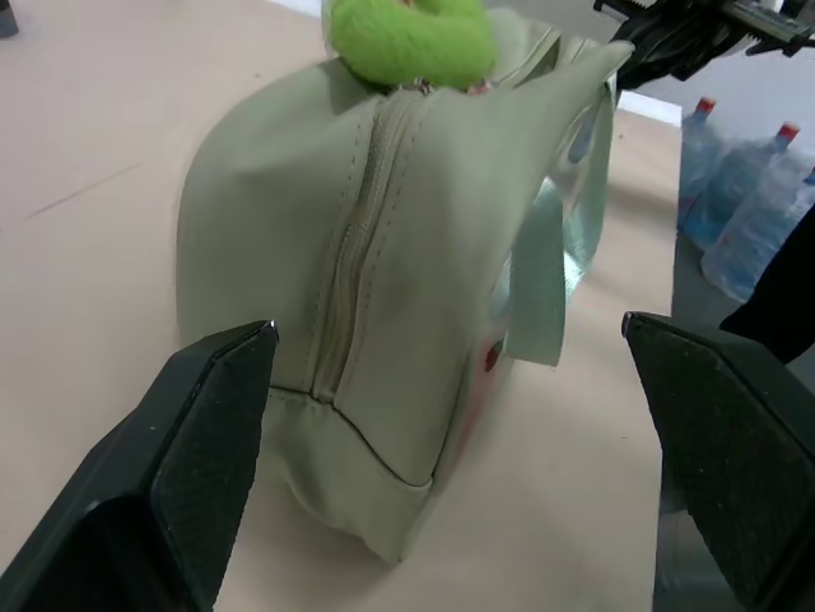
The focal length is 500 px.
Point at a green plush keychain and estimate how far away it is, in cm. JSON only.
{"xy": [391, 41], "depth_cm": 12.5}
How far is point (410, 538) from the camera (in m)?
0.19
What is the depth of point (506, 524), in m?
0.21
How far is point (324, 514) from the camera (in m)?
0.17
